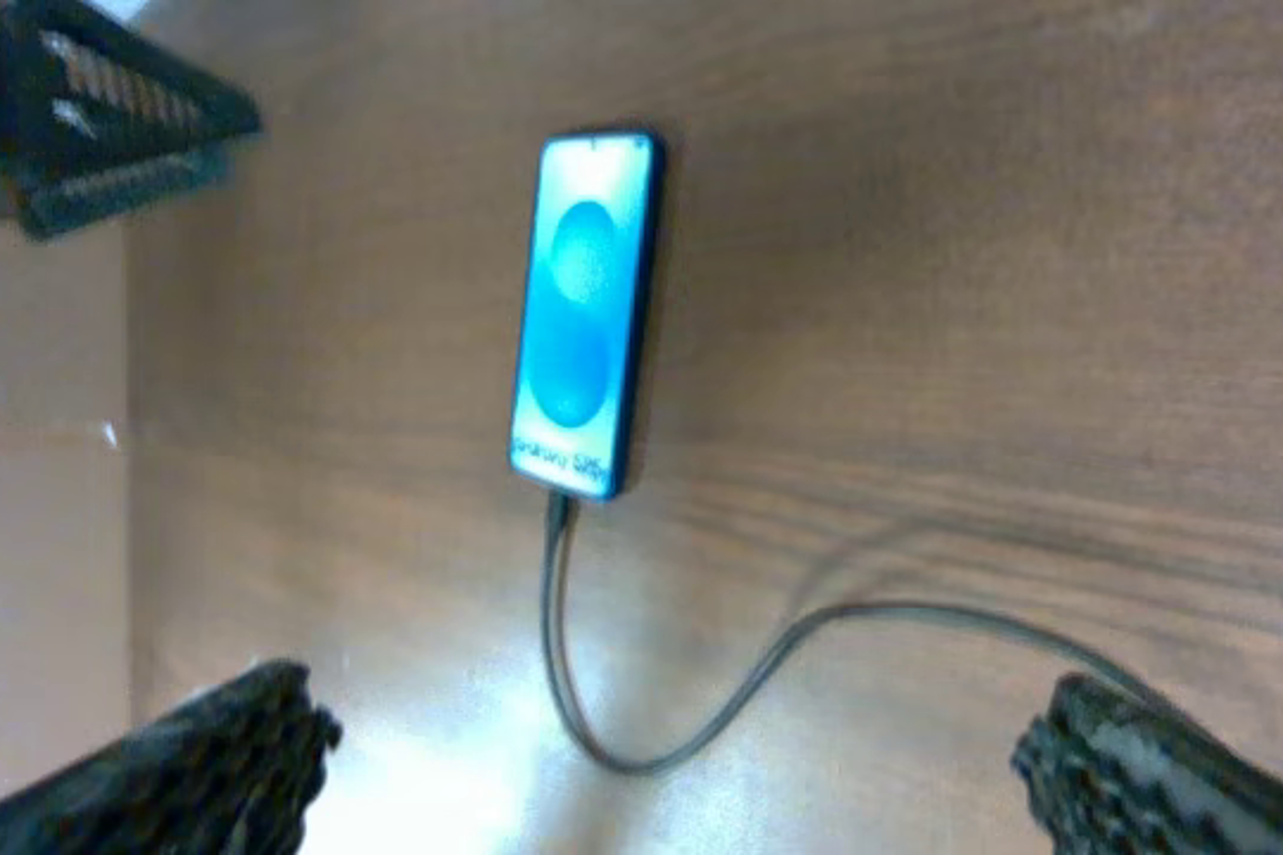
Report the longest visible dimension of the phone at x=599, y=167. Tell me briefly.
I'd say 0.162 m.
